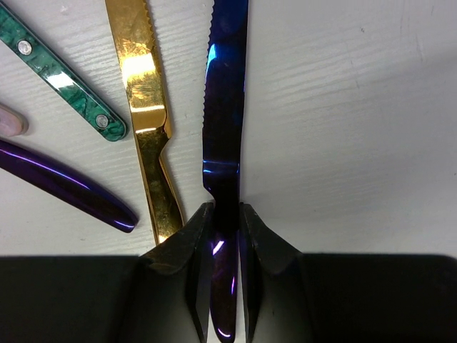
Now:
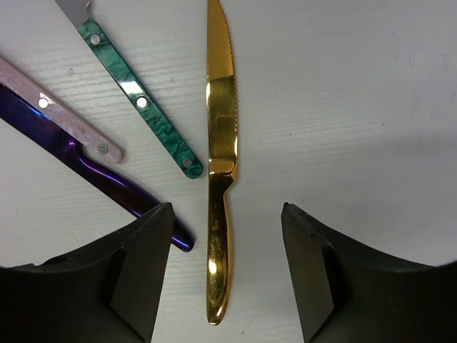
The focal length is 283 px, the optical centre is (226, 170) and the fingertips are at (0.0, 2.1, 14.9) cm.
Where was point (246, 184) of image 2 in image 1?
[188, 139]
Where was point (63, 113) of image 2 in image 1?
out of view
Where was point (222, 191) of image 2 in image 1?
[156, 152]
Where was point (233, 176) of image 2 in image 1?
[167, 131]
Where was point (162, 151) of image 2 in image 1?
[72, 112]
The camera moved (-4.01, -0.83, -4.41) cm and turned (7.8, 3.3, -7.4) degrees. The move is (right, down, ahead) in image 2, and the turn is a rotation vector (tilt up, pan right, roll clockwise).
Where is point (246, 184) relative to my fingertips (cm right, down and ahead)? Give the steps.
Match in image 1: (188, 139)
Lens distortion: small
With the camera's turn undone = (188, 139) rotated by (-7.8, -3.3, 7.4) degrees = (173, 172)
Parallax in x = 173 − 246 = -73 px
Pixels from centre = 173 − 226 = -53 px
Depth = (focal length × move right − pixels from centre × move ahead) ÷ parallax = (283 × (-4.01) − (-53) × (-4.41)) ÷ (-73) = (-1134.83 − 233.73) ÷ (-73) = -1368.56 ÷ (-73) = 18.7 cm
Right of the camera = (x − centre x) × depth ÷ focal length = (246 − 226) × 18.7 ÷ 283 = 1.3 cm
Down from the camera = (y − centre y) × depth ÷ focal length = (184 − 170) × 18.7 ÷ 283 = 0.9 cm
Offset = (right, down, depth) − fingertips = (1.3, 0.9, 18.7) − (0.0, 2.1, 14.9) = (1.3, -1.2, 3.8) cm
Would the fingertips close on that exact spot? no
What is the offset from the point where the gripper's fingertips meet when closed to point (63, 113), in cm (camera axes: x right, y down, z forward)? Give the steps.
Match in image 1: out of view, so can't triangulate
Depth ≈ 17.4 cm
Right of the camera ≈ -10.2 cm
Down from the camera ≈ -3.5 cm
Offset = (right, down, depth) − fingertips = (-10.2, -3.5, 17.4) − (0.0, 2.1, 14.9) = (-10.2, -5.6, 2.5) cm
Would the fingertips close on that exact spot? no
